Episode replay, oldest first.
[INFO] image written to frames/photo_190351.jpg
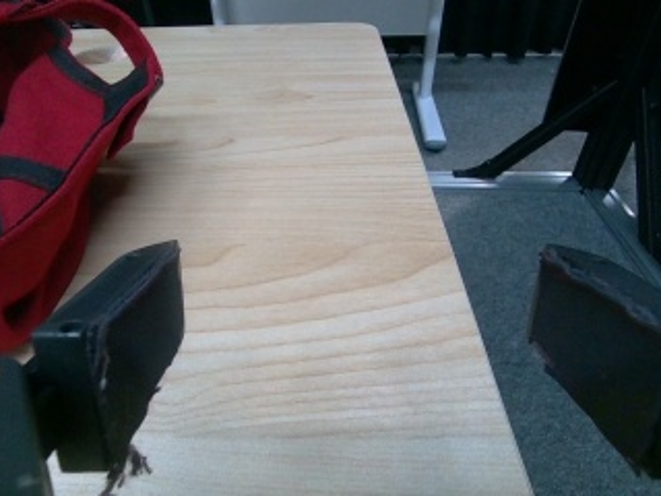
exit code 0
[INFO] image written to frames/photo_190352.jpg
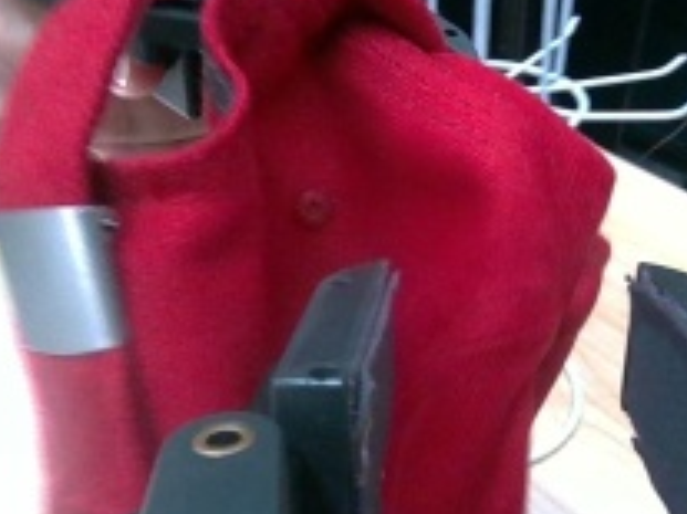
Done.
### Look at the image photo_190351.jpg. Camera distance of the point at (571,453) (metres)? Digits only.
0.73

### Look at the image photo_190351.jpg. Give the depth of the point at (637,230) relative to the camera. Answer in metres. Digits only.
1.11

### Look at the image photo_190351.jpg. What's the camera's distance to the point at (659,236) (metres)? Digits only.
1.05

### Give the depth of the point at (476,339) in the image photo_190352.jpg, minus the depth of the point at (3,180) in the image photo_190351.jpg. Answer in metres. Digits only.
-0.03

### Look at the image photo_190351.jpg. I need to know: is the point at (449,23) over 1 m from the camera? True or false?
True

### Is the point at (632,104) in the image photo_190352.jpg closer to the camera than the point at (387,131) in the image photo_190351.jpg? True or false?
False

